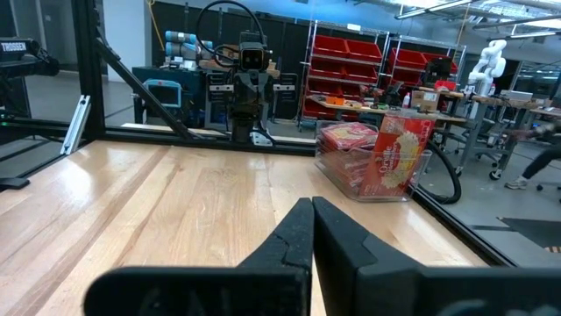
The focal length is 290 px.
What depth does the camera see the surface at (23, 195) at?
0.43 meters
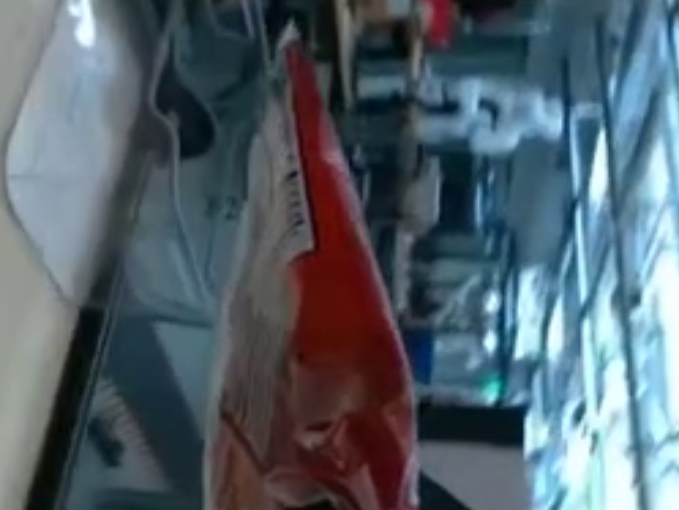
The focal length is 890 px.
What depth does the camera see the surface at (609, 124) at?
5.01 meters
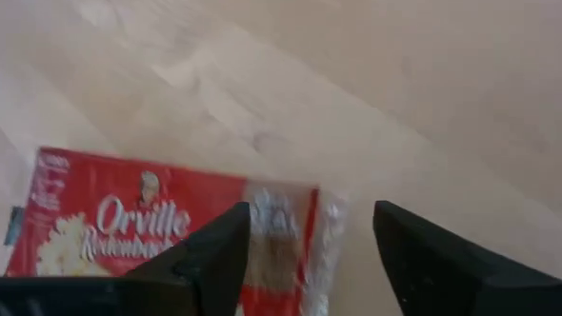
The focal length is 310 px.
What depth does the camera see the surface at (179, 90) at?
0.16 meters
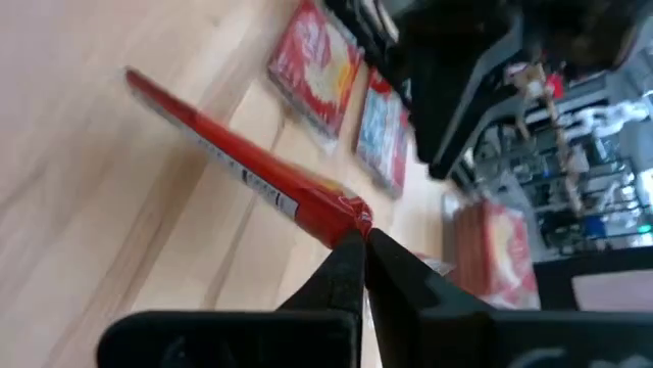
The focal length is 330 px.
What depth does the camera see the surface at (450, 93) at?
0.17 meters
